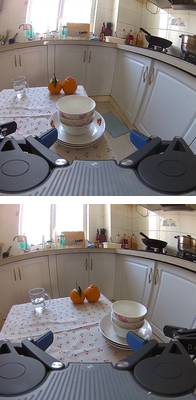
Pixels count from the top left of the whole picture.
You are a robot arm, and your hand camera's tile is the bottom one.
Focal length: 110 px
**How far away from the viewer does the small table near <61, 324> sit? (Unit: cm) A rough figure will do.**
42 centimetres

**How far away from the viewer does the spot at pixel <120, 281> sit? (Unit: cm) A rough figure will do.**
142 centimetres

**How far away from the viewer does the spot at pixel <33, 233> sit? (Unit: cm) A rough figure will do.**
126 centimetres

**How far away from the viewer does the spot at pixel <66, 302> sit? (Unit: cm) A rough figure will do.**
59 centimetres

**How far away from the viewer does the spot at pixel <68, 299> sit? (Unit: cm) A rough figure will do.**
63 centimetres

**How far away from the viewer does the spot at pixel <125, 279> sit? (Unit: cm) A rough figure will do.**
131 centimetres

